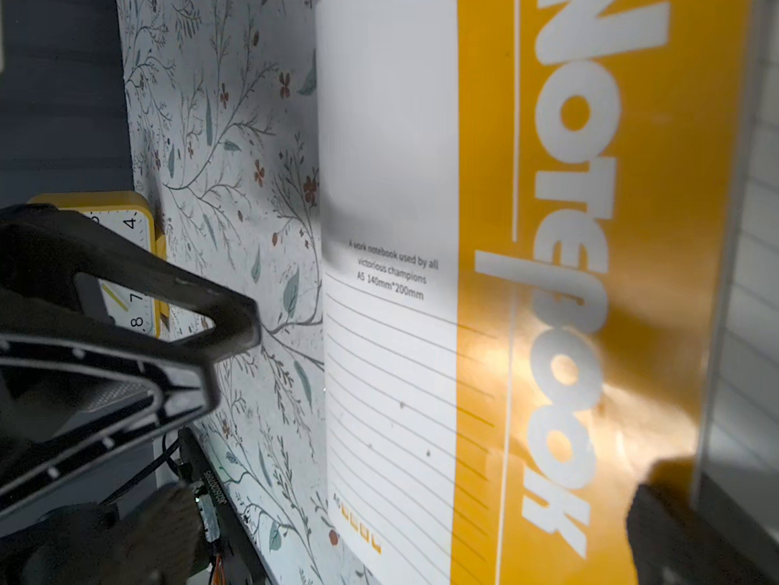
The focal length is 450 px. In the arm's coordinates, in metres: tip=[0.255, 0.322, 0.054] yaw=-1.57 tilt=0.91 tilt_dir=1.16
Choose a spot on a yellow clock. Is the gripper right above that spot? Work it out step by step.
Yellow clock: at (119, 211)
Where the gripper would land: (540, 433)
Error right in the picture ≈ -0.431 m
Error up in the picture ≈ 0.034 m
Picture right, in the arm's axes = (cos(yaw), sin(yaw)) = (cos(-1.57), sin(-1.57)) = (0.001, -1.000)
Picture up, in the arm's axes = (-sin(yaw), cos(yaw)) = (1.000, 0.001)
Move = error right * picture right + error up * picture up = -0.431 * (0.001, -1.000) + 0.034 * (1.000, 0.001) = (0.034, 0.431) m
Target = tip + move = (0.255, 0.322) + (0.034, 0.431) = (0.289, 0.753) m
Distance to move = sqrt(0.034^2 + 0.431^2) = 0.432 m
Lined up (within 0.02 m)? 0.432 >= 0.02, so no
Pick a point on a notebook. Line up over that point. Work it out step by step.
Notebook: at (532, 59)
Where the gripper would land: (540, 433)
Error right in the picture ≈ -0.004 m
Error up in the picture ≈ 0.090 m
Picture right, in the arm's axes = (cos(yaw), sin(yaw)) = (cos(-1.57), sin(-1.57)) = (0.001, -1.000)
Picture up, in the arm's axes = (-sin(yaw), cos(yaw)) = (1.000, 0.001)
Move = error right * picture right + error up * picture up = -0.004 * (0.001, -1.000) + 0.090 * (1.000, 0.001) = (0.090, 0.004) m
Target = tip + move = (0.255, 0.322) + (0.090, 0.004) = (0.345, 0.326) m
Distance to move = sqrt(0.090^2 + 0.004^2) = 0.090 m
Lined up already (within 0.02 m)? 0.090 >= 0.02, so no
